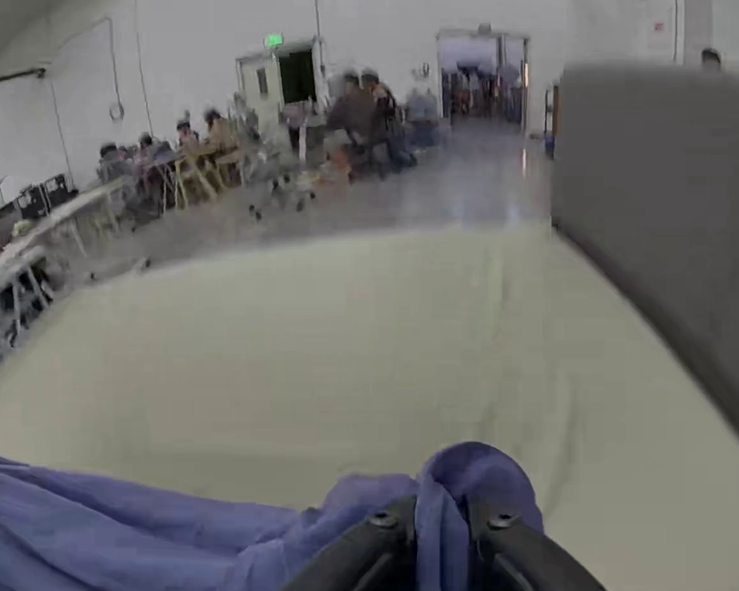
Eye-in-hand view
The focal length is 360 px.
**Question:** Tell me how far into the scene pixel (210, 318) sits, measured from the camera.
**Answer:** 84.3 cm

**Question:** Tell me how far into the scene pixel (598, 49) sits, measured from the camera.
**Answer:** 512.2 cm

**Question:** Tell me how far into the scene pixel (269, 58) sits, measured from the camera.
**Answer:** 557.8 cm

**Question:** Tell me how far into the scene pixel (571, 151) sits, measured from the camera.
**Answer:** 82.1 cm

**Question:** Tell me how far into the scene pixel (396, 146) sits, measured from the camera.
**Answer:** 422.5 cm

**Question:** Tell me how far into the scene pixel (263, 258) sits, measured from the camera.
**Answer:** 110.8 cm

